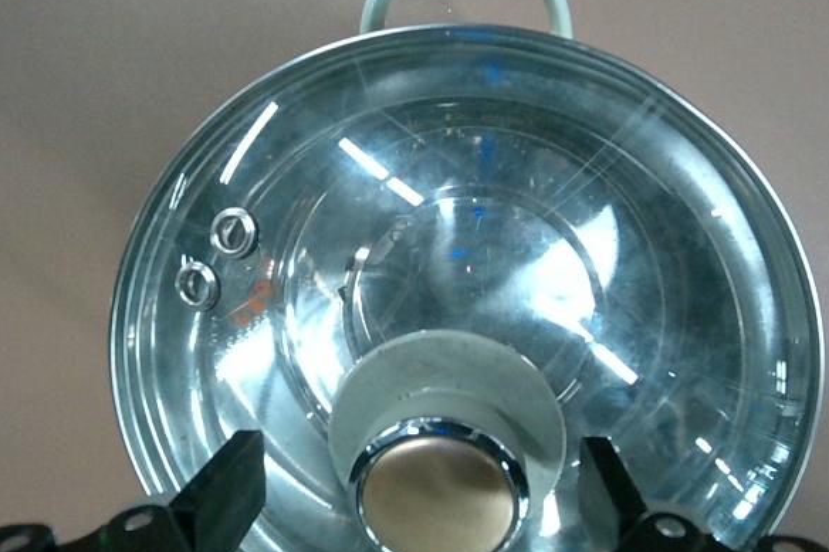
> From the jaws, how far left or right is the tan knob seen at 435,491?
right by 5 millimetres
